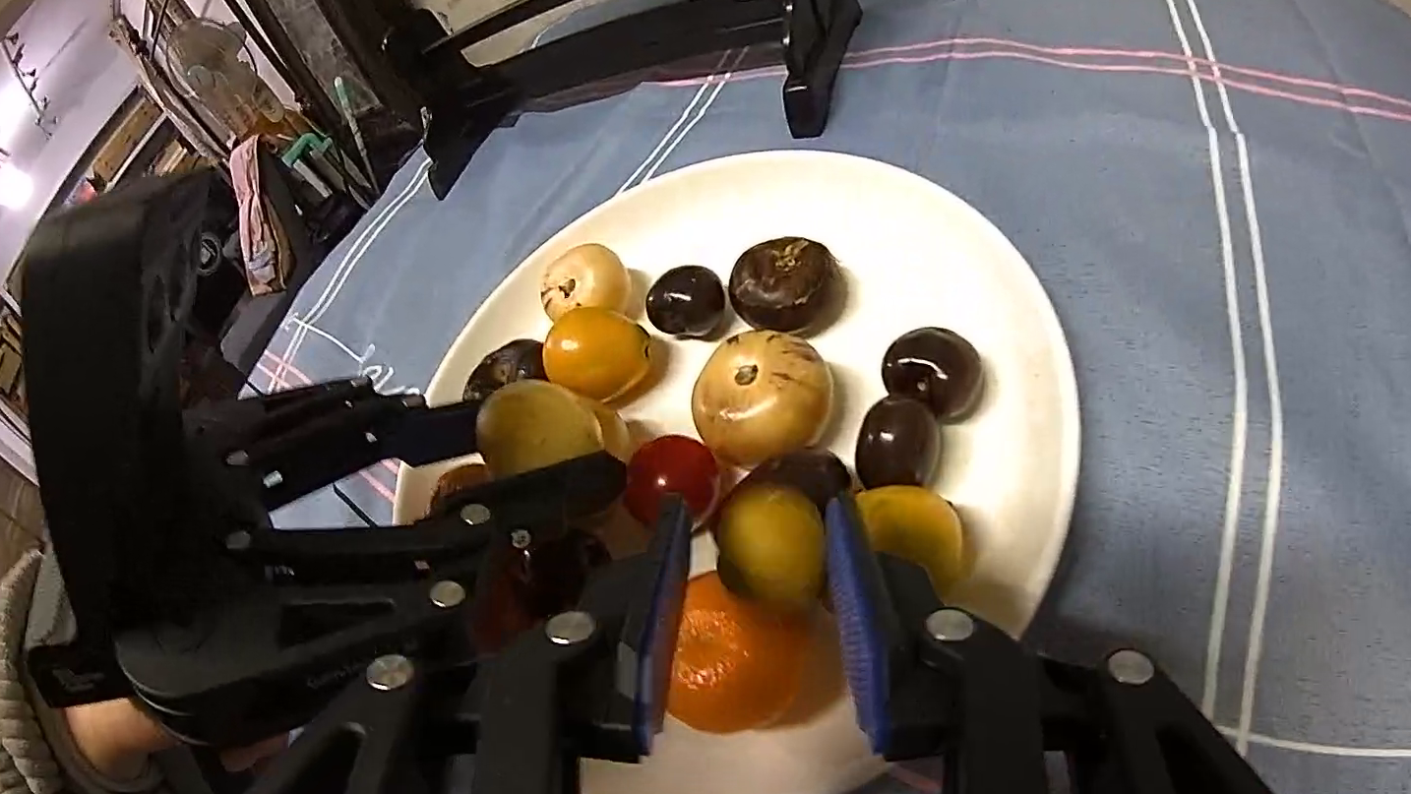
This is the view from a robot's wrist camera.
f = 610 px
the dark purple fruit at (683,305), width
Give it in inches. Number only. 1.3
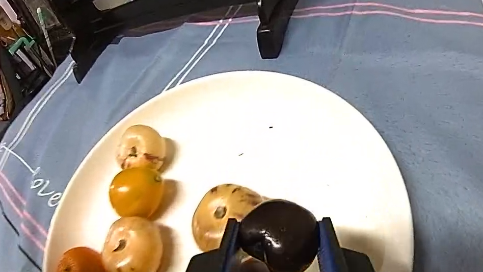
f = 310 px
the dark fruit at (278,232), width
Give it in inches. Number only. 1.2
